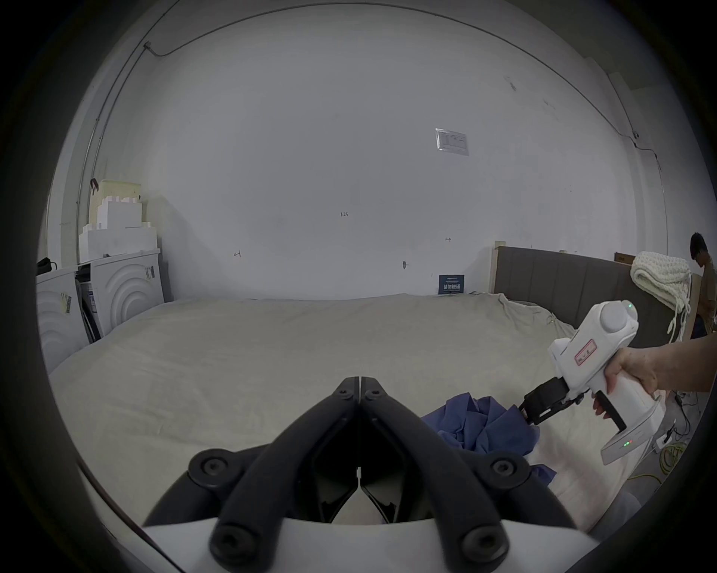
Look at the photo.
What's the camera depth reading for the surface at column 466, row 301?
100.3 centimetres
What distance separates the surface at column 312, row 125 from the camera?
97.4 centimetres
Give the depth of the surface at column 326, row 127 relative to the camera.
98.3 centimetres
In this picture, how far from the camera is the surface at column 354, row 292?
120.0 centimetres
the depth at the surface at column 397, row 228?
113.9 centimetres
